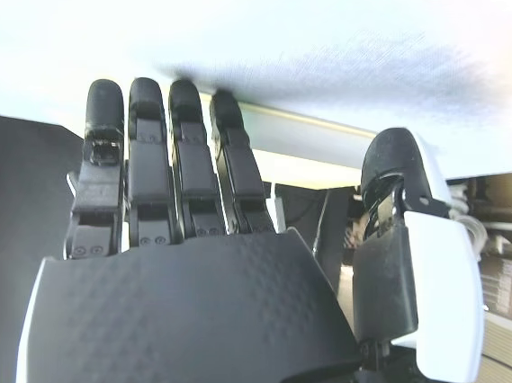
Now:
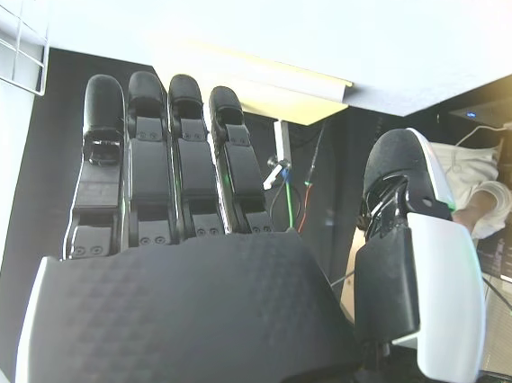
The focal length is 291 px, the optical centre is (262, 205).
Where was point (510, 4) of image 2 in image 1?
out of view
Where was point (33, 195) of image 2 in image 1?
out of view
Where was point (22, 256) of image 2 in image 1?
out of view
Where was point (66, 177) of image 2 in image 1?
out of view
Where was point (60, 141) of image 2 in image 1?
out of view
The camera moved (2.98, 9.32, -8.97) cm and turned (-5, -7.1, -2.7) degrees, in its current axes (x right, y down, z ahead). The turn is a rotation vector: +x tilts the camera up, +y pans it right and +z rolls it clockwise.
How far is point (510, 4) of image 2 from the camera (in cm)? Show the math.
Match in image 1: out of view, so can't triangulate
Depth ≈ 17.0 cm
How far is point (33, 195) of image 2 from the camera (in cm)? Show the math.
Match in image 1: out of view, so can't triangulate
Depth ≈ 54.5 cm
